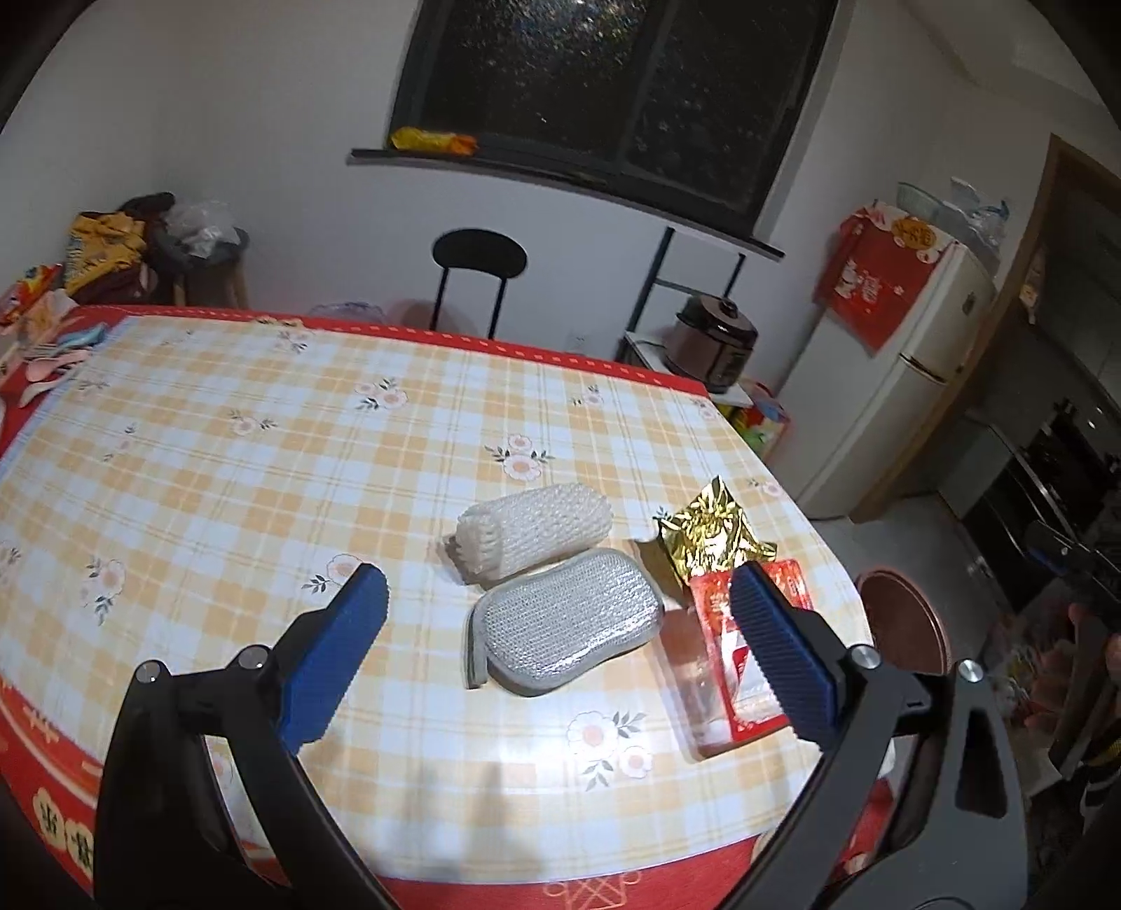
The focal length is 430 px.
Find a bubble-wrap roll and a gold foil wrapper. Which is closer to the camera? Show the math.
Bubble-wrap roll: pixel (508, 535), depth ≈ 31.2 cm
Gold foil wrapper: pixel (710, 535), depth ≈ 41.1 cm
Comparison: 31.2 < 41.1
Closer to the camera: bubble-wrap roll
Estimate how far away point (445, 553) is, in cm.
35.0
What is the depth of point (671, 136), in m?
1.212
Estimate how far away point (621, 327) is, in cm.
158.0
